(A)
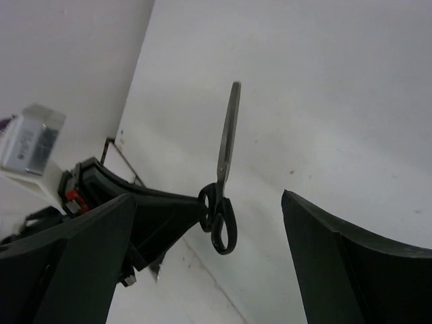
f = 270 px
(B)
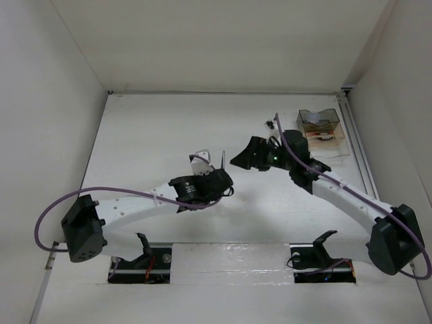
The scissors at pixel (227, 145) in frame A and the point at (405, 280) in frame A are 192 millimetres apart.
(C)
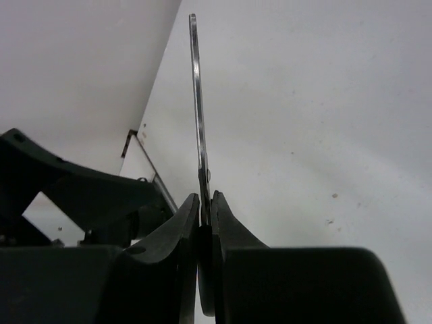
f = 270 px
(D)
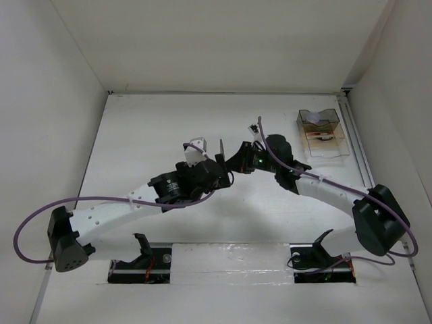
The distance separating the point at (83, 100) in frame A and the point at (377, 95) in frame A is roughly 662 millimetres.
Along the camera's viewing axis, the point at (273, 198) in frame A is 336 millimetres out.
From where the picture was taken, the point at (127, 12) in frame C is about 585 millimetres away.
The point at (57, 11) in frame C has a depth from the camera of 531 millimetres.
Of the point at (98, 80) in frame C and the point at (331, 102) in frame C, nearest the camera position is the point at (331, 102) in frame C.
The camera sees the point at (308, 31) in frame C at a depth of 307 millimetres.
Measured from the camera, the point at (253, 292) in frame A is 348 millimetres away.
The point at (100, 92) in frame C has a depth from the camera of 650 millimetres.
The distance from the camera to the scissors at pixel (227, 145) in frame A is 237 millimetres.
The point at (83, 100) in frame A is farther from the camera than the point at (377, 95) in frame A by 426 millimetres.
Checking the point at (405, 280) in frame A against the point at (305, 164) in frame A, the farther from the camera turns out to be the point at (305, 164) in frame A.
